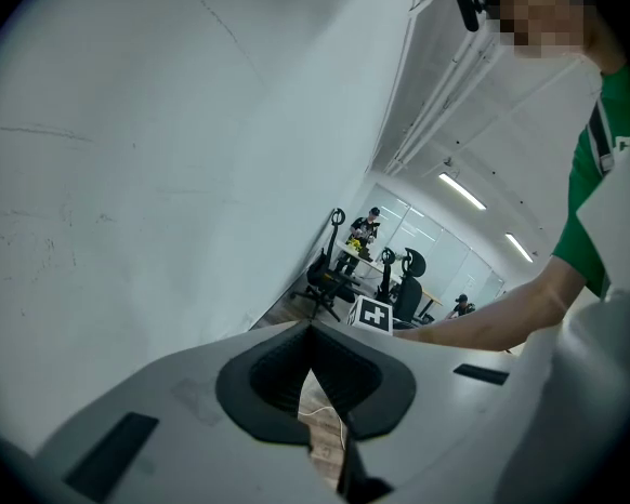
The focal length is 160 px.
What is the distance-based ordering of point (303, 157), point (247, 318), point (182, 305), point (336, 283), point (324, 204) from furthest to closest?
point (336, 283) → point (324, 204) → point (247, 318) → point (303, 157) → point (182, 305)

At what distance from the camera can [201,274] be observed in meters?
0.303

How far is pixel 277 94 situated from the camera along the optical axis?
200 millimetres

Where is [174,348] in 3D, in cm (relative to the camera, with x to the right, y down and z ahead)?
(-36.7, 26.6, 31.6)

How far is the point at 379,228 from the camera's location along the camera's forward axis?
3887 mm

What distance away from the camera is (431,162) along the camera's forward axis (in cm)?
312.8

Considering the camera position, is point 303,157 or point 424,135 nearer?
point 303,157

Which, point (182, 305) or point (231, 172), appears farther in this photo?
point (182, 305)

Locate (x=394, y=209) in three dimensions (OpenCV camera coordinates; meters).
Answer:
(1.960, -1.030, 3.739)

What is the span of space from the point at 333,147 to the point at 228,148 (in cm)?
53.8

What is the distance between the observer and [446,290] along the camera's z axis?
3.795 meters

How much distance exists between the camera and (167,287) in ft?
0.729

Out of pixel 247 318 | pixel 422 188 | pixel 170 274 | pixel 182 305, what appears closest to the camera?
pixel 170 274

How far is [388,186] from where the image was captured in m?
3.643

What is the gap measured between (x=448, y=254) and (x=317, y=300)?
390.5cm

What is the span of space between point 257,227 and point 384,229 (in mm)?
3952

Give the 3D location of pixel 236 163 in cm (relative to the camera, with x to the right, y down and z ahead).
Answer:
(-12.8, -14.5, 22.9)

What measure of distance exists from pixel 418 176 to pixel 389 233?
1.588 m

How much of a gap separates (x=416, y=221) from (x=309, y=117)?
13.832 ft

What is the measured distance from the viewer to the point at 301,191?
575mm

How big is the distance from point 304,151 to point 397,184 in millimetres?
4012

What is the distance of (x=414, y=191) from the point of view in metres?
3.545

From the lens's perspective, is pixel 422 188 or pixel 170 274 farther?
pixel 422 188
